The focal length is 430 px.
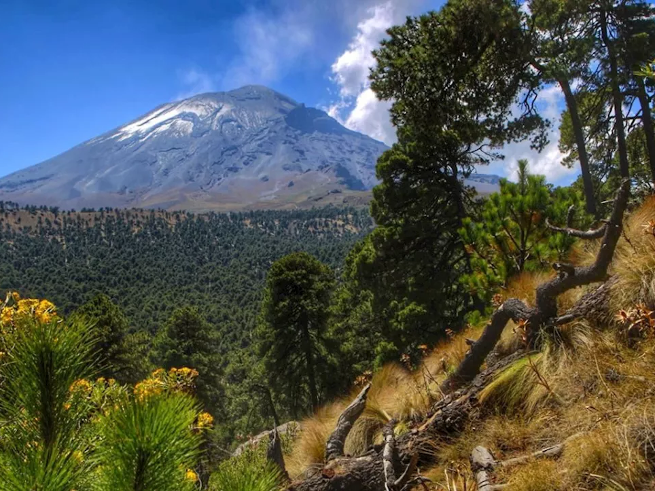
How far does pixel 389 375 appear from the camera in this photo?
539cm

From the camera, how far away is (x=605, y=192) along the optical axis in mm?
15627

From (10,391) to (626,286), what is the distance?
3.92 meters

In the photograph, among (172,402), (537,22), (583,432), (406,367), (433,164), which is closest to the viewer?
(172,402)

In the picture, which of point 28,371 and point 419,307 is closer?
point 28,371

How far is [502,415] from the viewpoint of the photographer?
10.9ft

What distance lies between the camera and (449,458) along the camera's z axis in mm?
3151

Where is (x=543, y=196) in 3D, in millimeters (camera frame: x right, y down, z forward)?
(2895, -658, 6081)

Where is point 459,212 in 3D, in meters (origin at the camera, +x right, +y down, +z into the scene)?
(4.02, -1.00, 13.68)

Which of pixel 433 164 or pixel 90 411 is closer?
pixel 90 411

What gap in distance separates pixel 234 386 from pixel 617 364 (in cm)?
3840

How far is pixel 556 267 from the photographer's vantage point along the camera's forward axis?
12.1ft

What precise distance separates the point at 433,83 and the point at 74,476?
9.33m

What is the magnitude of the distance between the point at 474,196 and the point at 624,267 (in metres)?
11.9

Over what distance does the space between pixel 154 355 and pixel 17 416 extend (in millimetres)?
24646

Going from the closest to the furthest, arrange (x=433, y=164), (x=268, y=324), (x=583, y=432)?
(x=583, y=432), (x=433, y=164), (x=268, y=324)

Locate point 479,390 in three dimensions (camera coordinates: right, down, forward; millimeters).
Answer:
(1236, 1193, 3667)

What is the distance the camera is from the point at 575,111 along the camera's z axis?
406 inches

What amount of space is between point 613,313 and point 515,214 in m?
2.83

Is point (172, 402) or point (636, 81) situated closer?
point (172, 402)

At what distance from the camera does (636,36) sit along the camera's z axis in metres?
11.4

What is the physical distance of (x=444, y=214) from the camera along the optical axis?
14082mm

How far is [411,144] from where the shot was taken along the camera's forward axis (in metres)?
13.8
